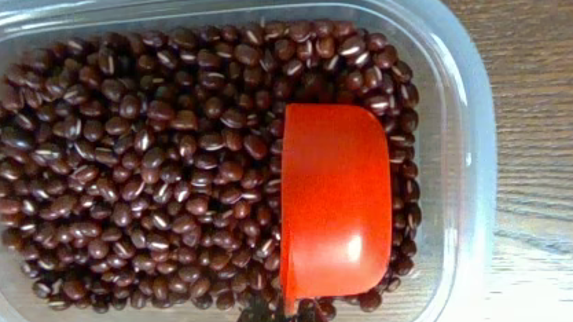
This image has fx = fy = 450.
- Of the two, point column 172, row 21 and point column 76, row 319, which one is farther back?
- point column 76, row 319
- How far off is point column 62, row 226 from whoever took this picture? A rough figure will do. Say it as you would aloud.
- fifteen centimetres
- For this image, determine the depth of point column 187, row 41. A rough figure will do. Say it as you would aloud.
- thirteen centimetres
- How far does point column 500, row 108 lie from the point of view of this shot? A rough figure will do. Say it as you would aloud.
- seventeen centimetres
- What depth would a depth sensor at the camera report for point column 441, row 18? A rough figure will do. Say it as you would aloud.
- ten centimetres
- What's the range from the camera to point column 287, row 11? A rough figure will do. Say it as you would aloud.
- thirteen centimetres
